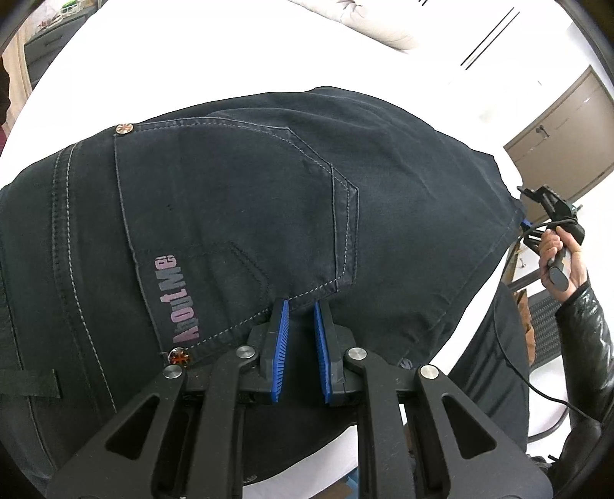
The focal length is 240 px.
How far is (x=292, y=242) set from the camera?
0.444 ft

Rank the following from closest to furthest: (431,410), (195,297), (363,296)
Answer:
(431,410) < (195,297) < (363,296)

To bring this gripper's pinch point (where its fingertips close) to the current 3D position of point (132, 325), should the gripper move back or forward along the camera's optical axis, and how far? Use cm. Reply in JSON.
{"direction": "back", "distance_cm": 5.1}

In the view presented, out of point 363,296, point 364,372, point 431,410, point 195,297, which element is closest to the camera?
point 431,410

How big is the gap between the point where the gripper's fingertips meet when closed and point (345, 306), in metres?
0.027

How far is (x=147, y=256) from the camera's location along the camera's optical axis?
0.092m

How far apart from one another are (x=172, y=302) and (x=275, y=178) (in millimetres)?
91

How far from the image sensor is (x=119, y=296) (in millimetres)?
80

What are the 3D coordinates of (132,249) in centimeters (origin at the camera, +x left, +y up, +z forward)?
(7.5, 0.0, 8.8)

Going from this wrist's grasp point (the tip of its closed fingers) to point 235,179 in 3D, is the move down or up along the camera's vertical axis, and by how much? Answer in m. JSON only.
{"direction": "up", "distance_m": 0.074}

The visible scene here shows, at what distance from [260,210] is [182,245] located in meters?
0.047

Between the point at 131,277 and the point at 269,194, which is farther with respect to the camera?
the point at 269,194

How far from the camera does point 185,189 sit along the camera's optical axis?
0.355 ft

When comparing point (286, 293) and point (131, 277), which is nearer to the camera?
point (131, 277)

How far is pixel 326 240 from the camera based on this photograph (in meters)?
0.145

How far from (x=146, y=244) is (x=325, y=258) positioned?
0.099m

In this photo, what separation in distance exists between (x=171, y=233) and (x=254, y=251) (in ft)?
0.144

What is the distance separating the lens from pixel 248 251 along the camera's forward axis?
12.1cm

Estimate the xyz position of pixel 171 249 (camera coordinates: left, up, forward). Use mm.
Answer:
(60, 0, 99)

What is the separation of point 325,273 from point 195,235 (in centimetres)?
7.6

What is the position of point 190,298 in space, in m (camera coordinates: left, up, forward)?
(0.050, -0.023, 0.098)

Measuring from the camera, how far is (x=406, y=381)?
65 millimetres

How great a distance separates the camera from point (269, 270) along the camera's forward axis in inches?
4.89

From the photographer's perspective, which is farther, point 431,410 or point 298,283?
point 298,283

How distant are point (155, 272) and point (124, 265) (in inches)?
0.63

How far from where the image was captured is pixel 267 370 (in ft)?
0.232

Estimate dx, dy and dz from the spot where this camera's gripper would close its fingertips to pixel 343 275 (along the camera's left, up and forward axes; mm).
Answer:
(-26, 18, 12)
